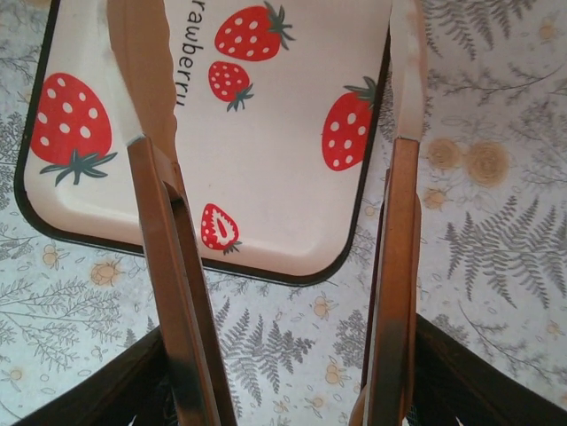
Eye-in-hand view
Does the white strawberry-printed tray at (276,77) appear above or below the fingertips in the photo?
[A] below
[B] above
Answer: [B] above
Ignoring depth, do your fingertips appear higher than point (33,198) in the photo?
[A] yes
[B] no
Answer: [B] no
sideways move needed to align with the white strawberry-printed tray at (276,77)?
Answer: 1.0 centimetres left
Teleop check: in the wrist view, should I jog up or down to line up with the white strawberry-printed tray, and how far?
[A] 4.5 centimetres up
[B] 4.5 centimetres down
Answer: [A] 4.5 centimetres up
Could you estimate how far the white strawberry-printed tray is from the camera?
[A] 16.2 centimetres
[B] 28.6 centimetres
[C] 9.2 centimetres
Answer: [B] 28.6 centimetres
